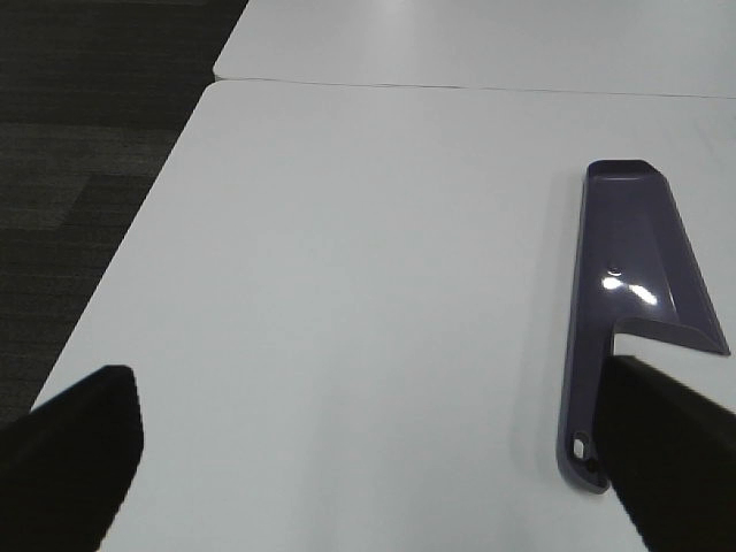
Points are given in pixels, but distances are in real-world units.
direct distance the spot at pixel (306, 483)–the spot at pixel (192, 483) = 73 mm
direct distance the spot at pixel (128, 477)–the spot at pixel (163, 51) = 2271 mm
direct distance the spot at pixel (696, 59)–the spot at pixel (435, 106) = 327 mm
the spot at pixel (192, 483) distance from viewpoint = 367 mm
